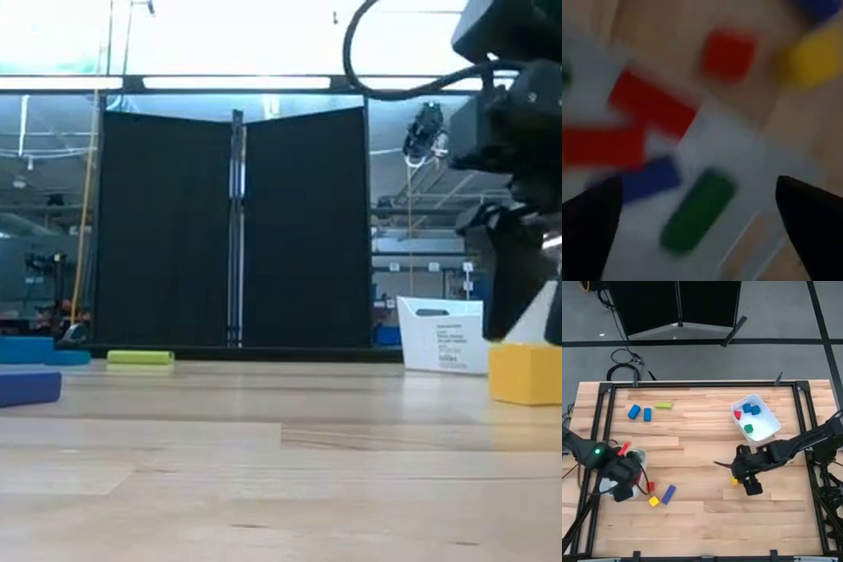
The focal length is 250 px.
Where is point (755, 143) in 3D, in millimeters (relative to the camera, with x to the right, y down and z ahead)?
(44, 2, 217)

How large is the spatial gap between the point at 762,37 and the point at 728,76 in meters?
0.048

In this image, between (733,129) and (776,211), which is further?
(776,211)

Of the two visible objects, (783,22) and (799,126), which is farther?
(799,126)

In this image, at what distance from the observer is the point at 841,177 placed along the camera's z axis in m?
0.240

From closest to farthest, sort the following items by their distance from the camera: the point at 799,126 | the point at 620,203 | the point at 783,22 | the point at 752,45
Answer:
the point at 620,203 → the point at 752,45 → the point at 783,22 → the point at 799,126

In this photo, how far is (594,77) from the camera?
18.0cm

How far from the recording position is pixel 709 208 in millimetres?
209

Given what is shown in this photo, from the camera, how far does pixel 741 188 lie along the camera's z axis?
226mm

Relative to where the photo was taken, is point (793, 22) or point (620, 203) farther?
point (793, 22)

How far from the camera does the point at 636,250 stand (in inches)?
8.50

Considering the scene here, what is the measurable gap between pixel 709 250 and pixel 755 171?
8.9 cm

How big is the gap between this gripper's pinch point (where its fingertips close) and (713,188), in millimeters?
98

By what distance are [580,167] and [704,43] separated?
12.9 cm

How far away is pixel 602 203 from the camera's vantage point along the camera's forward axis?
0.080m

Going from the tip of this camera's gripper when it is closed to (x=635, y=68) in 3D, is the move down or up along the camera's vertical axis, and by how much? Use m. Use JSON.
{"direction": "up", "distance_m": 0.071}

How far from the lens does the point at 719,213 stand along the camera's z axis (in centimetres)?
21.5

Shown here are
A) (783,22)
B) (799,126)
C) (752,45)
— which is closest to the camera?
(752,45)

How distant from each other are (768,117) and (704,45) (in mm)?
77

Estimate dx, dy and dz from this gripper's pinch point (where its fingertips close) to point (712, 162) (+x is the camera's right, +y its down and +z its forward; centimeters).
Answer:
(0.8, -0.2, 10.4)

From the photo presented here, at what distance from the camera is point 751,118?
8.26 inches

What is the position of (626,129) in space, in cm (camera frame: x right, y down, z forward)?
(-5.4, -0.7, 17.6)

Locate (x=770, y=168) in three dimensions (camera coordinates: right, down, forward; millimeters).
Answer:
(59, 25, 226)

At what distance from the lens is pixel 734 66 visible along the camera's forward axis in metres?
0.170

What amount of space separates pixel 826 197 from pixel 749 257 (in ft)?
0.622

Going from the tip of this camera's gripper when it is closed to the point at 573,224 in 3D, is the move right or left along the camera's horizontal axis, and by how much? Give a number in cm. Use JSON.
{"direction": "left", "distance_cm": 3.3}

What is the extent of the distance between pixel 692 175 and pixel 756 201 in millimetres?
65
